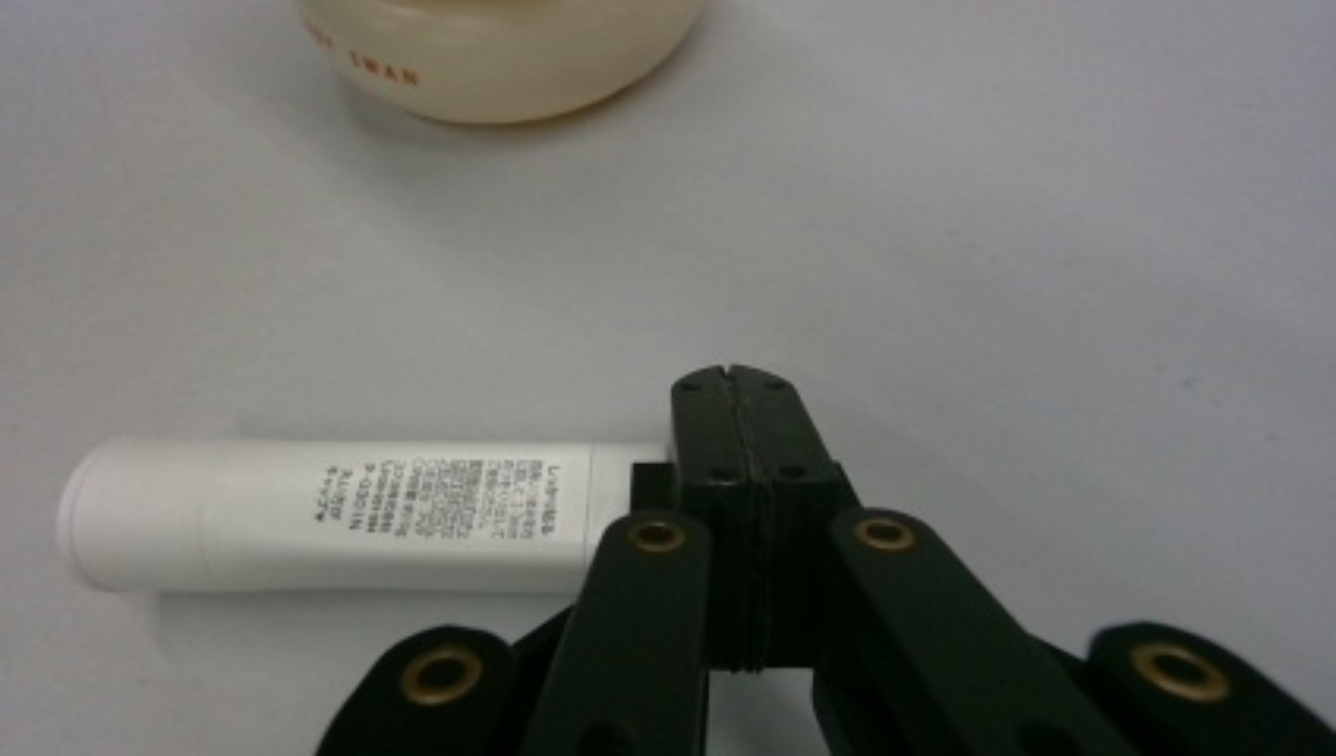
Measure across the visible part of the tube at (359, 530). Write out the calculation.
True span ≈ 2.3 cm
Opposite edges: (359, 587), (361, 442)
Apparent span = √((361 − 359)² + (587 − 442)²) = 145 px
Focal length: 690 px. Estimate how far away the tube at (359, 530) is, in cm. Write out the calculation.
Distance = focal length × true span ÷ apparent span = 690 × 2.3 ÷ 145 = 10.9 cm
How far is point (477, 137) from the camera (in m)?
0.165
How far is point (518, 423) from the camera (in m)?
0.127
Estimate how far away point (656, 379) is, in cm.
13.0
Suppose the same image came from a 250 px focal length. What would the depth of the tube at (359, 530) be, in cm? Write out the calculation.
Distance = focal length × true span ÷ apparent span = 250 × 2.3 ÷ 145 = 4.0 cm
